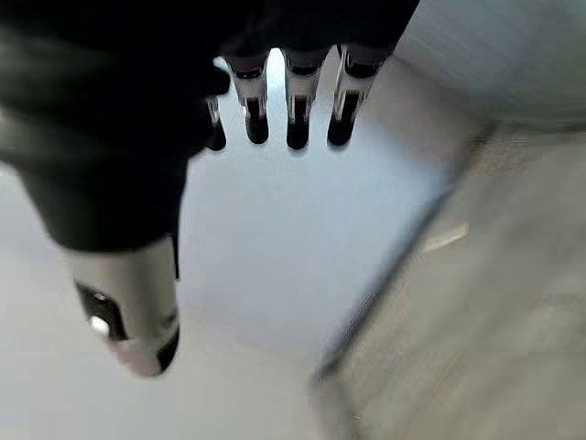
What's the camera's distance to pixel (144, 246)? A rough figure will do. 6 cm
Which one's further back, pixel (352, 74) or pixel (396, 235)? pixel (396, 235)
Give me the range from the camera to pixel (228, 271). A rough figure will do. 89 cm
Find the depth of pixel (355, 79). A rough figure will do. 14 cm
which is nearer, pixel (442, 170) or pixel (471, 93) pixel (471, 93)
